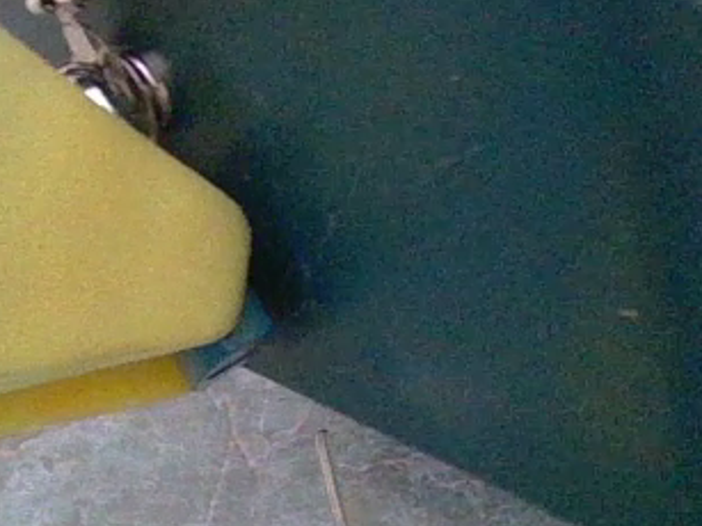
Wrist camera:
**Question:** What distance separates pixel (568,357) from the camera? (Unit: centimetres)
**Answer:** Roughly 7.7 cm

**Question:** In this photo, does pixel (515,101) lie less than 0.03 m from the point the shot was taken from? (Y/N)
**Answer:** N

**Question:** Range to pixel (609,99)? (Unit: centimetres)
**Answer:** Roughly 6.1 cm

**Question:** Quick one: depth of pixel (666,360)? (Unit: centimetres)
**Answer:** Roughly 7.0 cm

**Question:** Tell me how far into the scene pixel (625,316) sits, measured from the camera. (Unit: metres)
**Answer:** Roughly 0.070 m

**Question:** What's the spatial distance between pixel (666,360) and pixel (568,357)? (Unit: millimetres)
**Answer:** Roughly 9 mm

